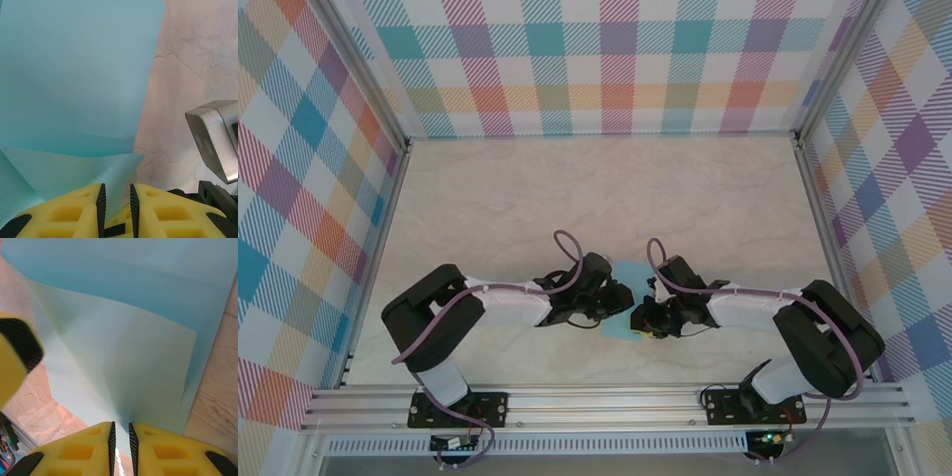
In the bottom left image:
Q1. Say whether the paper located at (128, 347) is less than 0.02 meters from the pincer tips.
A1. no

